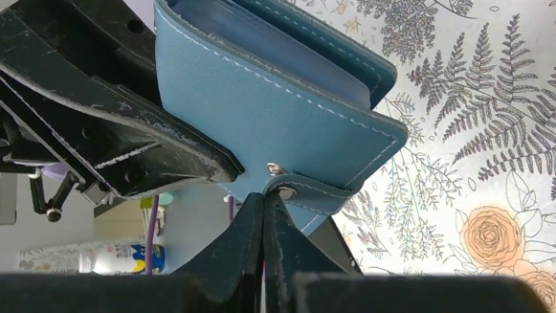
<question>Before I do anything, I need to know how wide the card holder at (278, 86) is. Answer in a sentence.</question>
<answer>The card holder at (278, 86) measures 3.1 in across.</answer>
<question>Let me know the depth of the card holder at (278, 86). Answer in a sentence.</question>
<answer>The depth of the card holder at (278, 86) is 4.6 in.</answer>
